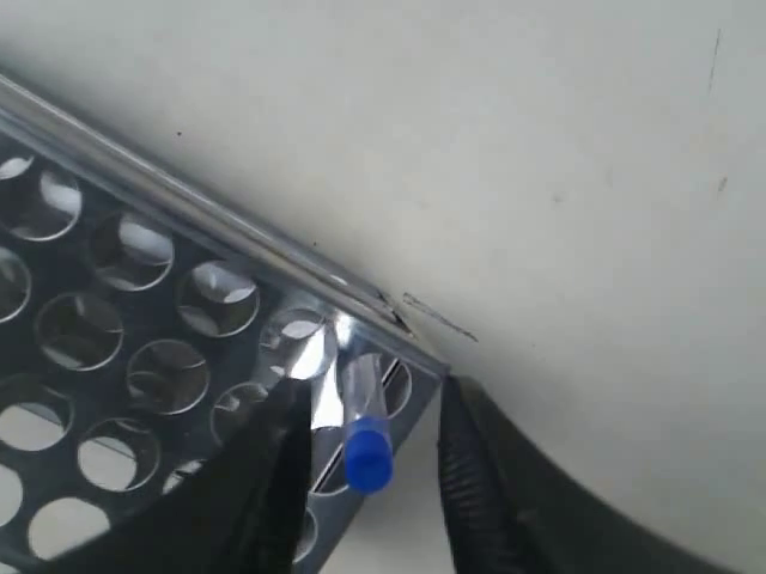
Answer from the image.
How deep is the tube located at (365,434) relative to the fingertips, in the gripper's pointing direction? 24 millimetres or so.
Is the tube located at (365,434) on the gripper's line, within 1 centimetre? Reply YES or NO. NO
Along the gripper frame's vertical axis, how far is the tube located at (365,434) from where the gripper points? It's 21 millimetres down.
